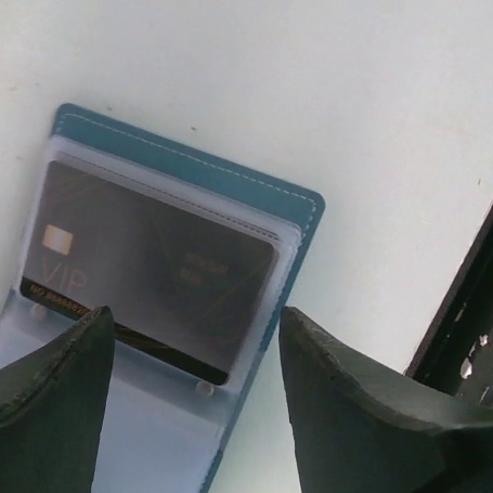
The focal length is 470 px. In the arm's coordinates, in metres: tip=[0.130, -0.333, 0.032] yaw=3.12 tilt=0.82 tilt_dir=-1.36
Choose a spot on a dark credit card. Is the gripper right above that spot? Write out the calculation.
Dark credit card: at (129, 254)
Where the gripper would land: (202, 311)
Offset right in the image ≈ -0.025 m
Offset up in the image ≈ 0.019 m
Image right, in the arm's axes = (cos(yaw), sin(yaw)) = (cos(3.12), sin(3.12)) = (-1.000, 0.022)
Image up, in the arm's axes = (-sin(yaw), cos(yaw)) = (-0.022, -1.000)
Move = offset right × image right + offset up × image up = -0.025 × (-1.000, 0.022) + 0.019 × (-0.022, -1.000) = (0.025, -0.020) m
Goal = tip + move = (0.130, -0.333) + (0.025, -0.020) = (0.155, -0.353) m
Distance to move = √(0.025² + (-0.020)²) = 0.032 m
Lined up (within 0.02 m)? 0.032 ≥ 0.02, so no
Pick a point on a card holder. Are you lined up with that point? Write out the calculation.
Card holder: at (168, 235)
Where the gripper would land: (202, 311)
Offset right in the image ≈ -0.012 m
Offset up in the image ≈ 0.027 m
Image right, in the arm's axes = (cos(yaw), sin(yaw)) = (cos(3.12), sin(3.12)) = (-1.000, 0.022)
Image up, in the arm's axes = (-sin(yaw), cos(yaw)) = (-0.022, -1.000)
Move = offset right × image right + offset up × image up = -0.012 × (-1.000, 0.022) + 0.027 × (-0.022, -1.000) = (0.011, -0.027) m
Goal = tip + move = (0.130, -0.333) + (0.011, -0.027) = (0.141, -0.360) m
Distance to move = √(0.011² + (-0.027)²) = 0.029 m
Lined up (within 0.02 m)? 0.029 ≥ 0.02, so no
